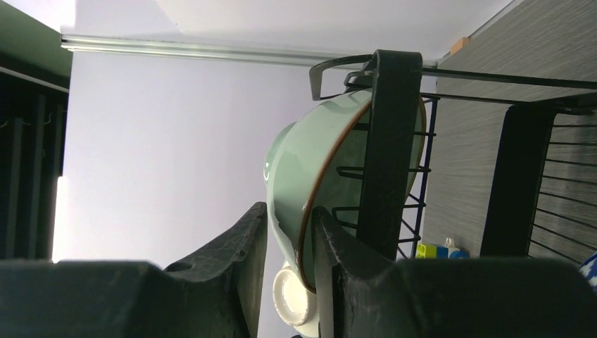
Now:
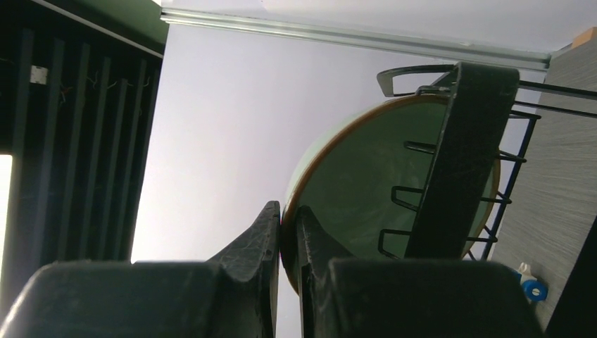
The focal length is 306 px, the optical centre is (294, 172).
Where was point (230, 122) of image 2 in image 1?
[156, 150]
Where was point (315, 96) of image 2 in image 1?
[242, 114]
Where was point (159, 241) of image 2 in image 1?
hidden
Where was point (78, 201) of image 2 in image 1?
out of view
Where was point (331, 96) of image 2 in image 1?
[258, 113]
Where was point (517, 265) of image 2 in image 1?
[442, 241]
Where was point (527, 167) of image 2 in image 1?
[436, 155]
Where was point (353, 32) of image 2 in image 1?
[271, 51]
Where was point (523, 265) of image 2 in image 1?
[448, 240]
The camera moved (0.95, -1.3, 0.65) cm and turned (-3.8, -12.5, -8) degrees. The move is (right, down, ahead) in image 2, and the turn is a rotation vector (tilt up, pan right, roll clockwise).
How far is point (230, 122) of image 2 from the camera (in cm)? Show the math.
Same point in image 1: (156, 150)
Lens distortion: small
Corrected for the turn = (156, 150) rotated by (3.8, 12.5, 8) degrees = (235, 118)
Shift in x = 235 - 230 = 5 px, too small to triangulate
Depth by eye ~ 82.9 cm
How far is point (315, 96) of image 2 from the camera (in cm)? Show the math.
Same point in image 1: (242, 114)
Lens distortion: small
Corrected for the turn = (242, 114) rotated by (3.8, 12.5, 8) degrees = (319, 91)
Shift in y = 91 - 96 = -5 px, too small to triangulate
Depth by eye ~ 76.4 cm
